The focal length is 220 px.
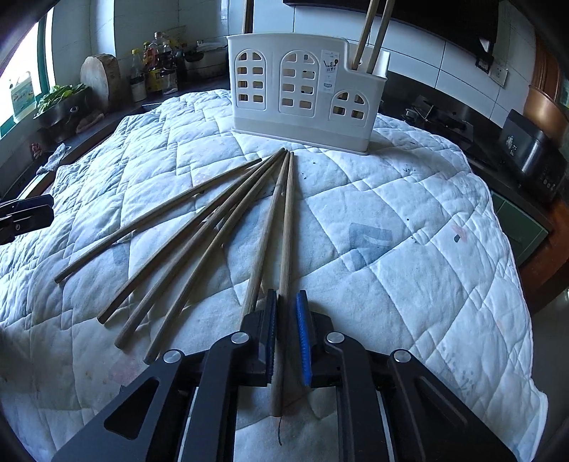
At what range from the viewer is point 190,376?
6.2 centimetres

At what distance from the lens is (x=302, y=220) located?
0.174m

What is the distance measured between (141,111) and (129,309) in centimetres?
78.9

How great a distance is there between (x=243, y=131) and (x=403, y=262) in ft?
0.847

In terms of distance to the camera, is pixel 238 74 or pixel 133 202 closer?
pixel 133 202

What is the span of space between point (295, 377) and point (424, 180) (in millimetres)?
265

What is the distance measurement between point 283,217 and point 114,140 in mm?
392

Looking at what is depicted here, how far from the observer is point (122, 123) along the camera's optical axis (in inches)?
13.02

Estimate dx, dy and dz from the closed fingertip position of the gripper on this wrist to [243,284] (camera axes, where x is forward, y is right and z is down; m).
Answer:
(0.008, -0.027, -0.009)

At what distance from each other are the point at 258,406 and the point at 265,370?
0.050 metres

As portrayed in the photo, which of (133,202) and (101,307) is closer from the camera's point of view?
(101,307)

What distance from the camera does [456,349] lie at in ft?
0.346

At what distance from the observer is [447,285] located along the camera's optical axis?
13.8 centimetres

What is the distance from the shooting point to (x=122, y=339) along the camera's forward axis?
97mm

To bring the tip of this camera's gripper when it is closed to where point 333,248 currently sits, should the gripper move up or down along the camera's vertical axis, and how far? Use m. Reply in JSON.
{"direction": "up", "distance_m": 0.032}

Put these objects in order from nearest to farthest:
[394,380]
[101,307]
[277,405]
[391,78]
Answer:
[394,380] < [277,405] < [101,307] < [391,78]

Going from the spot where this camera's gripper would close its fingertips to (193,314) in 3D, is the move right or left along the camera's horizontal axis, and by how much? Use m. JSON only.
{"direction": "left", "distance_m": 0.056}

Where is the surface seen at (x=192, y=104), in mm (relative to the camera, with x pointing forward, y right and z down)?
(397, -207, -315)

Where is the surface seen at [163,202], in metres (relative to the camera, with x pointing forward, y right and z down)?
(0.181, -0.113, -0.037)

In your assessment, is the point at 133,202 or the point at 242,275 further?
the point at 133,202

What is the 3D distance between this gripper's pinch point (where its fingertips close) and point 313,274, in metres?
0.028

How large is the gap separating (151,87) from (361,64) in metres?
0.885

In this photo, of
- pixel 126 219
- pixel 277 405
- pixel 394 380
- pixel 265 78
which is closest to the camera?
pixel 394 380

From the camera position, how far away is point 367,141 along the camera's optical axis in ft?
0.801

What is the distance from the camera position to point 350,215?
181 mm

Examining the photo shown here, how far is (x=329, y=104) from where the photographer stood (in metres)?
0.215

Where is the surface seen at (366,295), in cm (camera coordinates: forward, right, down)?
(13.4, 5.4, 3.5)
